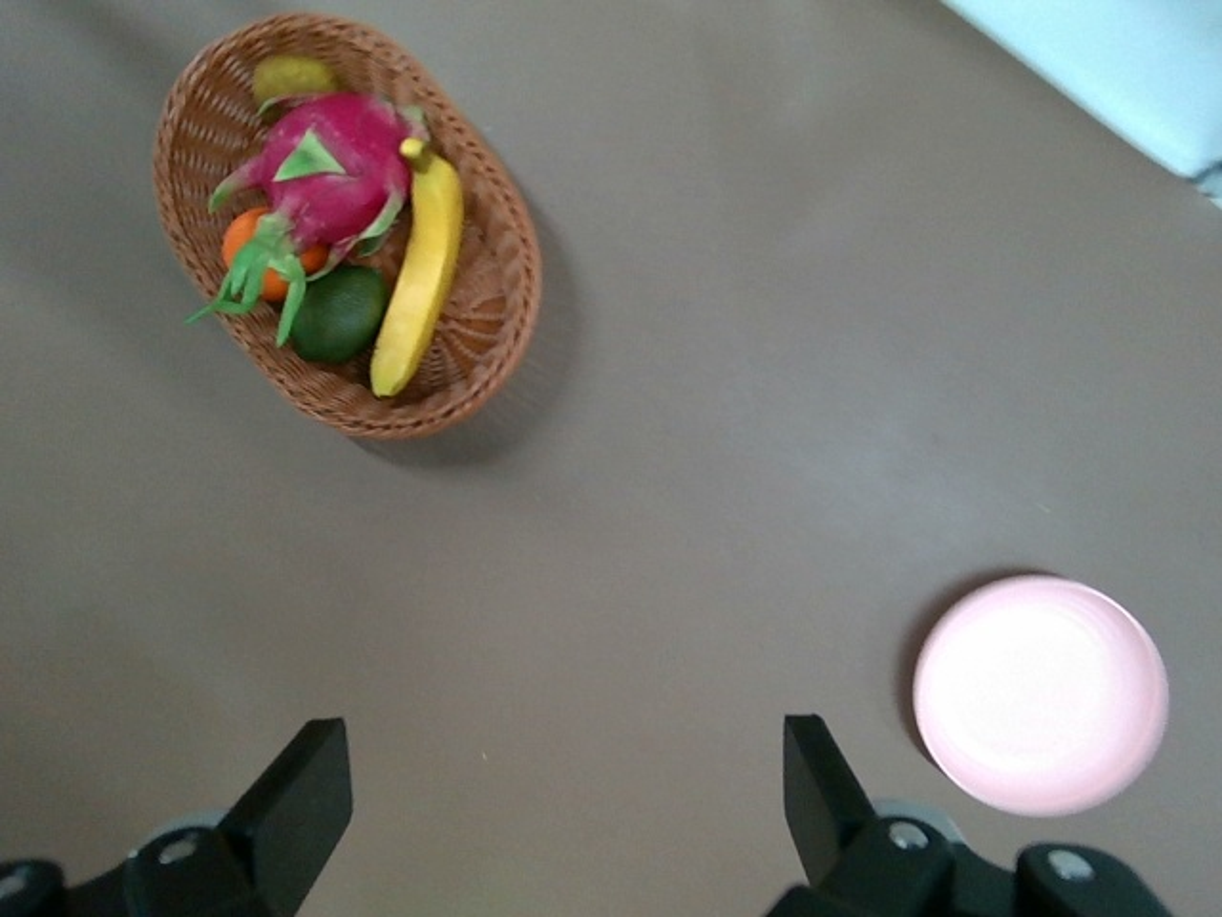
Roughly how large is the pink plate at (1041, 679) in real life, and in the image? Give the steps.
Actual size ~ 20.3 cm
Edge pixels: (915, 696), (1167, 696)
Apparent size = 1167 - 915 = 252 px
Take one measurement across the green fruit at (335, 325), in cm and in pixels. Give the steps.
Actual size ~ 8.1 cm
Edge pixels: (322, 362), (359, 266)
Apparent size = sqrt((359 - 322)**2 + (362 - 266)**2) = 103 px
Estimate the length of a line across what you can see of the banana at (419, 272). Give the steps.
Actual size ~ 17.7 cm
Edge pixels: (404, 386), (436, 153)
Apparent size = sqrt((436 - 404)**2 + (386 - 153)**2) = 235 px
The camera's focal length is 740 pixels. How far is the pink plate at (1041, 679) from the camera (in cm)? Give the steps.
Distance = focal length * actual size / apparent size = 740 * 20.3 / 252 = 59.6 cm
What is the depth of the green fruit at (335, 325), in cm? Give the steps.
Distance = focal length * actual size / apparent size = 740 * 8.1 / 103 = 58.2 cm
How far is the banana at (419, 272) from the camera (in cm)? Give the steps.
Distance = focal length * actual size / apparent size = 740 * 17.7 / 235 = 55.7 cm
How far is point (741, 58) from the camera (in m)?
0.605
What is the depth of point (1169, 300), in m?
0.599
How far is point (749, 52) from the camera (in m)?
0.605
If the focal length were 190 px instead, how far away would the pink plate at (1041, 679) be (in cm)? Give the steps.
Distance = focal length * actual size / apparent size = 190 * 20.3 / 252 = 15.3 cm
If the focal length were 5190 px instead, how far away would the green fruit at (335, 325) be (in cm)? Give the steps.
Distance = focal length * actual size / apparent size = 5190 * 8.1 / 103 = 408.1 cm
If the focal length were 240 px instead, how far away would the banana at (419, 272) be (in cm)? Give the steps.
Distance = focal length * actual size / apparent size = 240 * 17.7 / 235 = 18.1 cm
